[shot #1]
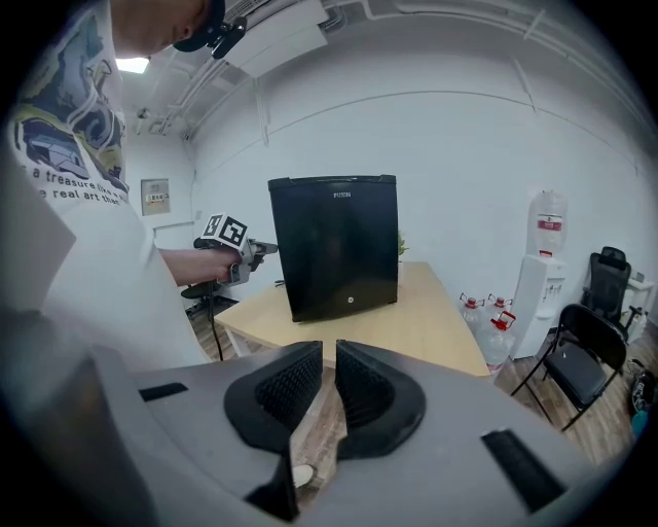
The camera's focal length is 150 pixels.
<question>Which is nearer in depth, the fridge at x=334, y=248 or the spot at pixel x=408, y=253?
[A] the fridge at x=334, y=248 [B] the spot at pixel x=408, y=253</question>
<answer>[A] the fridge at x=334, y=248</answer>
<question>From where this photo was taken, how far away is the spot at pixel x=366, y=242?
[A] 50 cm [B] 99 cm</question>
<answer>[A] 50 cm</answer>
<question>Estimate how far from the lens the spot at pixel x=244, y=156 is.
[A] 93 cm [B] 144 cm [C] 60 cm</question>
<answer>[B] 144 cm</answer>
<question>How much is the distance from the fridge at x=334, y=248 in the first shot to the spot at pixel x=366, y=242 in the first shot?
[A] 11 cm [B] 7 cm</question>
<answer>[A] 11 cm</answer>
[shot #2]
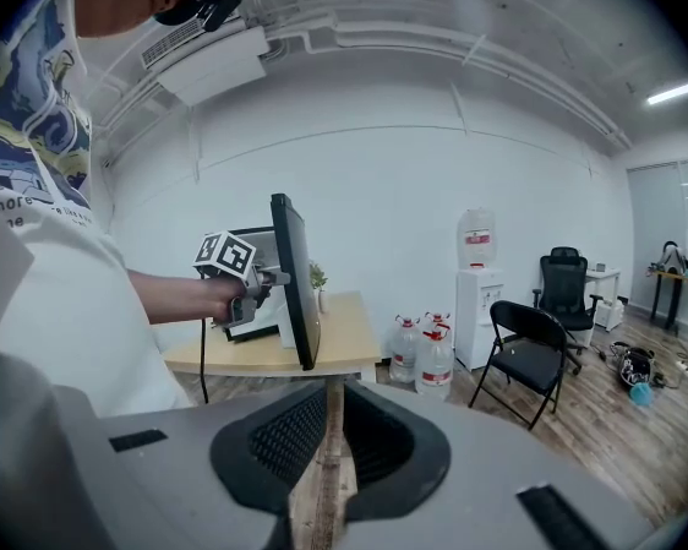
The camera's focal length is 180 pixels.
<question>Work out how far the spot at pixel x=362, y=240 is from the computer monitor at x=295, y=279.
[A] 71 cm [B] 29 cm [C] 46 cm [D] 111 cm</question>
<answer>[D] 111 cm</answer>
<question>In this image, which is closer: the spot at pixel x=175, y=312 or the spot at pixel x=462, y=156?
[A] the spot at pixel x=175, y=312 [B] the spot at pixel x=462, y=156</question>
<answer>[A] the spot at pixel x=175, y=312</answer>
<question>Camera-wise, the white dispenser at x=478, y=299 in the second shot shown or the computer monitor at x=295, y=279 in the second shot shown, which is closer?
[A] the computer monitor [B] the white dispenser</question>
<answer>[A] the computer monitor</answer>
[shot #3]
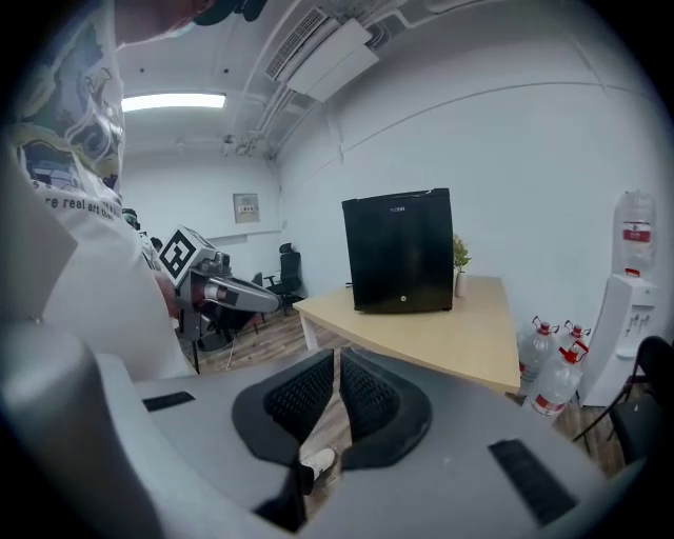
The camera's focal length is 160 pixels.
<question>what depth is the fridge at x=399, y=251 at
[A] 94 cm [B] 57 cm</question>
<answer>[B] 57 cm</answer>
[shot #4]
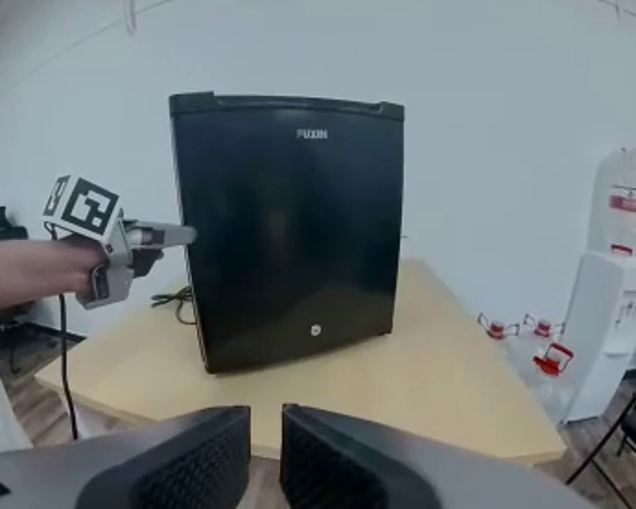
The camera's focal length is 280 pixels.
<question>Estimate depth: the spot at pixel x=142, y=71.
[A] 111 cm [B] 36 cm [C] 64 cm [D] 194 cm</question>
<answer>[A] 111 cm</answer>
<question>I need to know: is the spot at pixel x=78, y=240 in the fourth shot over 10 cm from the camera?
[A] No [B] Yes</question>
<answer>[B] Yes</answer>
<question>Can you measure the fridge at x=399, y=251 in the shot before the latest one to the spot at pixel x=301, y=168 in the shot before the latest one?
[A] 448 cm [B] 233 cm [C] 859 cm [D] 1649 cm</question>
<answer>[B] 233 cm</answer>
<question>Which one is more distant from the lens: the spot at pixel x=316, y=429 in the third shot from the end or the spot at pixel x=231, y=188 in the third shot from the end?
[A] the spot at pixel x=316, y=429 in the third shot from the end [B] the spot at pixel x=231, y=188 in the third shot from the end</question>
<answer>[B] the spot at pixel x=231, y=188 in the third shot from the end</answer>
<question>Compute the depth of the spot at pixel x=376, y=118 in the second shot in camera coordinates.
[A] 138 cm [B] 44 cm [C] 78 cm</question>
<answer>[A] 138 cm</answer>
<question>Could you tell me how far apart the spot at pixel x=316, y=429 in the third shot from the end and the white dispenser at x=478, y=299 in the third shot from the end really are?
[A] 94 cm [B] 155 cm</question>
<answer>[B] 155 cm</answer>
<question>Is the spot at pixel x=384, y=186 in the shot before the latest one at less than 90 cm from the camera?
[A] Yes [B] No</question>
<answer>[B] No</answer>
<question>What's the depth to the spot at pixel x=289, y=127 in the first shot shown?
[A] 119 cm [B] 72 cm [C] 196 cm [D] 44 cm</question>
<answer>[A] 119 cm</answer>
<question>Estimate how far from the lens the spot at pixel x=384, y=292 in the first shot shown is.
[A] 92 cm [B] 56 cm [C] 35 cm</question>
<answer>[B] 56 cm</answer>
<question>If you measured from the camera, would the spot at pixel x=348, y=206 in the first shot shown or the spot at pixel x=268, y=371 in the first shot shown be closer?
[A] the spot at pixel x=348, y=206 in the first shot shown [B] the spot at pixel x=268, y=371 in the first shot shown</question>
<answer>[B] the spot at pixel x=268, y=371 in the first shot shown</answer>
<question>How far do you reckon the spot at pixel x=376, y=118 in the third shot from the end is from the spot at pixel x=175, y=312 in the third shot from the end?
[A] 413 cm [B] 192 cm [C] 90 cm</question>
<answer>[B] 192 cm</answer>
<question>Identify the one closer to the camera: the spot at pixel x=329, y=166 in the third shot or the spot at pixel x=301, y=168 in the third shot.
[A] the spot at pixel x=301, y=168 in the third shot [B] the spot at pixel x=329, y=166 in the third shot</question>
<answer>[B] the spot at pixel x=329, y=166 in the third shot</answer>
